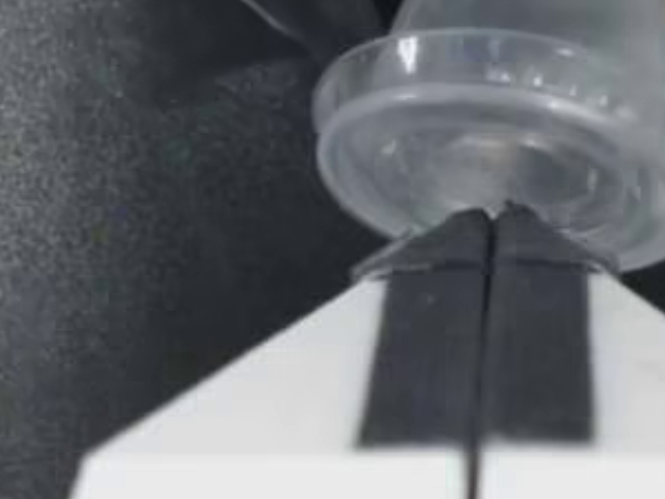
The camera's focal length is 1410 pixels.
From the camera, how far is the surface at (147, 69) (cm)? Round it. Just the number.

20

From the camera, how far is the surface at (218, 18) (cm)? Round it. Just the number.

20

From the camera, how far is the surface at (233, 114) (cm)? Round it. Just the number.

20

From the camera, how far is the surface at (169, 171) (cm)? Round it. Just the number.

20

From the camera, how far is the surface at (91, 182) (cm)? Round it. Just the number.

20

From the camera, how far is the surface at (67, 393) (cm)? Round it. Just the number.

20

